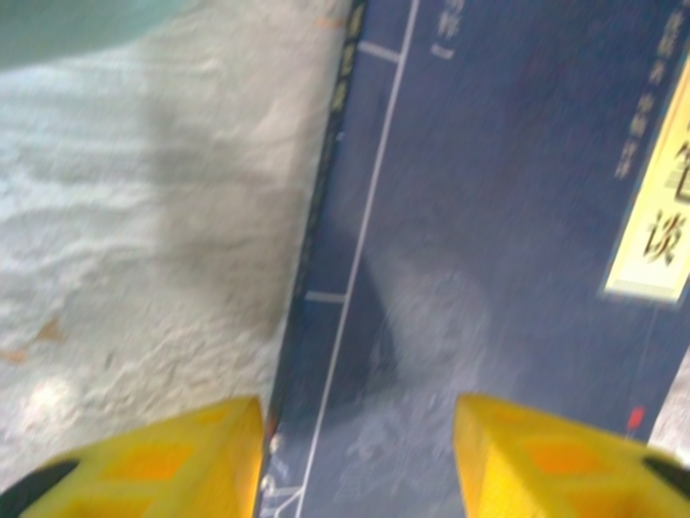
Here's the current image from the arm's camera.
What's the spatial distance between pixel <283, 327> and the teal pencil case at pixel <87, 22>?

approximately 6.8 cm

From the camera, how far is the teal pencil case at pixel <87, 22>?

approximately 6.8 cm

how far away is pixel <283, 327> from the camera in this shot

approximately 9.7 cm

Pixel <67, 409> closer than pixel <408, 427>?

yep

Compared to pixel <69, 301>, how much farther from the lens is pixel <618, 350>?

approximately 5.6 cm

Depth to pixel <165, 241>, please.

approximately 8.2 cm

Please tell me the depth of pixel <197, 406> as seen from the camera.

approximately 9.5 cm

